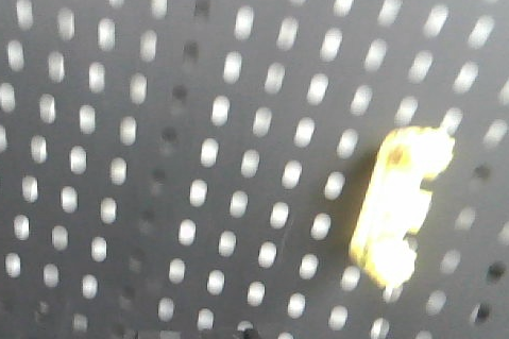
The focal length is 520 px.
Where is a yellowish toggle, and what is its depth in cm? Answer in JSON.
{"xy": [397, 208], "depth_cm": 18.9}
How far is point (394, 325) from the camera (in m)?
0.202
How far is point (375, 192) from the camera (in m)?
0.192
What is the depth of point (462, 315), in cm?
20.0
